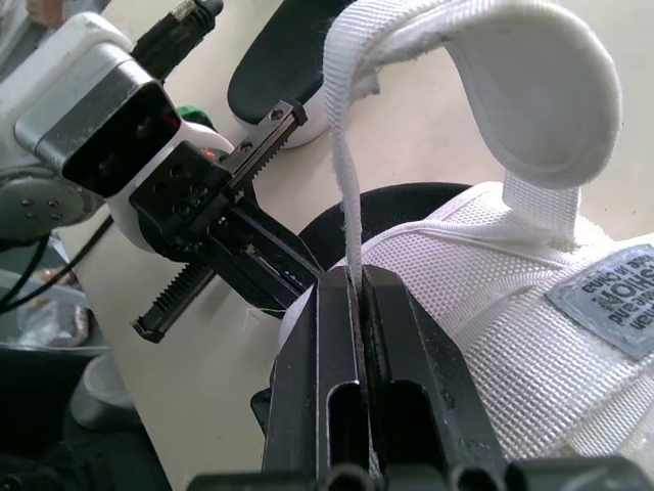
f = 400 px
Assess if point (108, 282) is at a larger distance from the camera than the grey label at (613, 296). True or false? True.
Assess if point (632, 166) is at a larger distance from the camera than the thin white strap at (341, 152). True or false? True.
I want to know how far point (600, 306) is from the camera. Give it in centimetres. Roughly 8.8 centimetres.
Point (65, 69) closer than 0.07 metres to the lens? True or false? False.
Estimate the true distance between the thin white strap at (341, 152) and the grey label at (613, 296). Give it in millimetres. Roughly 69 millimetres.
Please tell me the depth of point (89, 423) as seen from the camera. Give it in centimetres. Roughly 35.6 centimetres.
